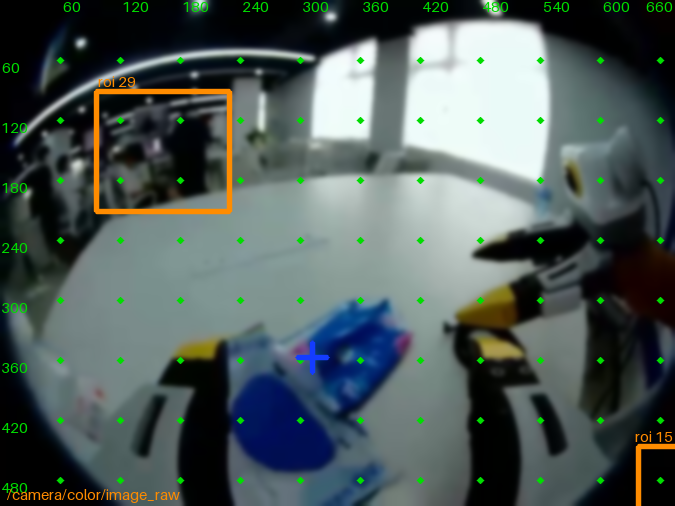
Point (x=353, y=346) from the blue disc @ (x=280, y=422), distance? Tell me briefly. Between point (x=353, y=346) and the blue disc @ (x=280, y=422), the distance is 11.0 centimetres.
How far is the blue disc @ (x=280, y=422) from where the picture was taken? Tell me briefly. The range from the camera to the blue disc @ (x=280, y=422) is 14.8 centimetres.
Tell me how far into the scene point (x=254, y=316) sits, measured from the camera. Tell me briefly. The z-distance from the camera to point (x=254, y=316) is 27.4 centimetres.
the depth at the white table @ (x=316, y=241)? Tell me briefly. Seen from the camera, the white table @ (x=316, y=241) lies at a depth of 47.8 centimetres.
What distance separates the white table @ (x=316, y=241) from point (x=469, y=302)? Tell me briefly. The direct distance between the white table @ (x=316, y=241) and point (x=469, y=302) works out to 32.6 centimetres.
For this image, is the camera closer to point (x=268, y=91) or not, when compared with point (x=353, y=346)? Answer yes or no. no
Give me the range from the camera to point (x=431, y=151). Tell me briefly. Relative to the camera, point (x=431, y=151) sits at a depth of 232.7 centimetres.
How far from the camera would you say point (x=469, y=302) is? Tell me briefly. In camera coordinates, point (x=469, y=302) has a depth of 32.4 centimetres.
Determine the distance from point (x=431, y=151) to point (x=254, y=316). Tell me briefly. Straight-line distance, point (x=431, y=151) to point (x=254, y=316): 264.2 centimetres.
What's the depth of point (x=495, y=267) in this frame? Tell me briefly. Looking through the camera, point (x=495, y=267) is about 42.7 centimetres away.
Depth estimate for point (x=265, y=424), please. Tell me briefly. The depth of point (x=265, y=424) is 14.2 centimetres.
